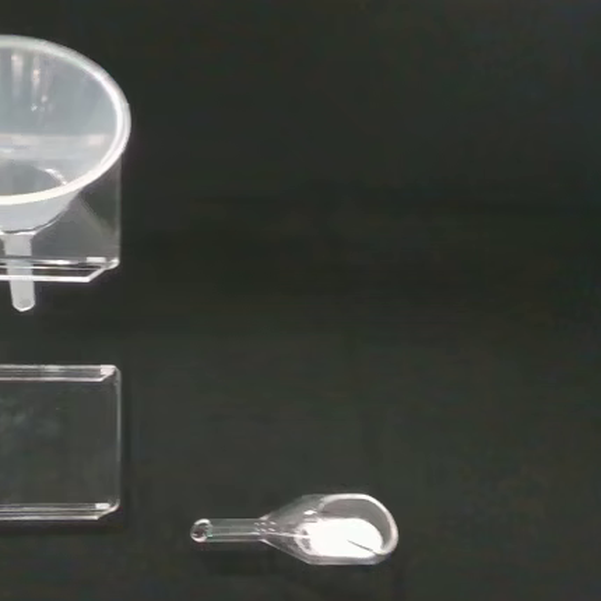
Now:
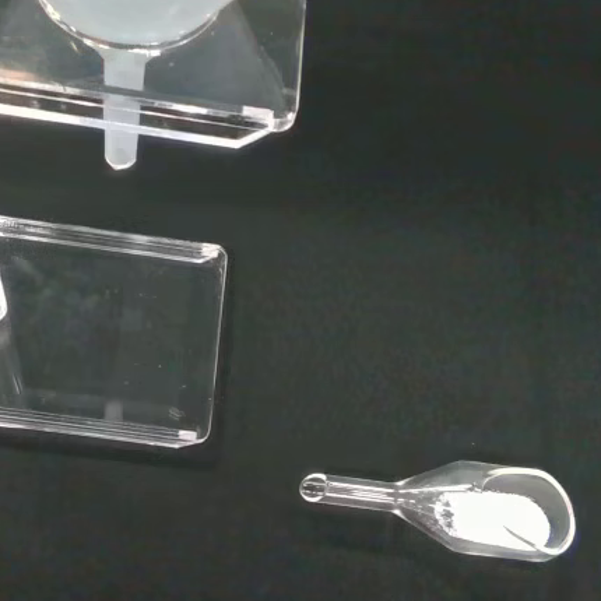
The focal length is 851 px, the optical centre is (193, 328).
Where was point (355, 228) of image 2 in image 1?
[217, 340]
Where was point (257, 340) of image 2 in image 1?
[151, 430]
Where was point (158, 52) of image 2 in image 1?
[35, 232]
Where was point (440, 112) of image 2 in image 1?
[273, 249]
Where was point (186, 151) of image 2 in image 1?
[83, 299]
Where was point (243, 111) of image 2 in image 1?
[87, 259]
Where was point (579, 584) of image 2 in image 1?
[409, 577]
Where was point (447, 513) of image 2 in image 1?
[305, 539]
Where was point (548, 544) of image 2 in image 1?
[381, 548]
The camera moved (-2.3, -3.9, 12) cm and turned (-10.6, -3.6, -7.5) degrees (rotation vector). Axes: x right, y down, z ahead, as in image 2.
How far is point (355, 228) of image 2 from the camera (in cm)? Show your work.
Same point in image 1: (217, 340)
Lens distortion: small
Without the rotation = (217, 340) rotated by (10.6, 3.6, 7.5) degrees = (280, 188)
Parallax in x = 280 - 355 = -75 px
Pixels from centre = 280 - 193 = 87 px
Depth = (focal length * move right - pixels from centre * move ahead) / parallax = (851 * (-2.3) - 87 * 12) / (-75) = (-1957.3 - 1044) / (-75) = -3001.3 / (-75) = 40.0 cm
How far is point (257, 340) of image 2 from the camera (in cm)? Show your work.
Same point in image 1: (151, 430)
Lens distortion: small
Without the rotation = (151, 430) rotated by (10.6, 3.6, 7.5) degrees = (202, 270)
Parallax in y = 270 - 340 = -70 px
Pixels from centre = 270 - 328 = -58 px
Depth = (focal length * move down - pixels from centre * move ahead) / parallax = (851 * (-3.9) - (-58) * 12) / (-70) = (-3318.9 - (-696)) / (-70) = -2622.9 / (-70) = 37.5 cm
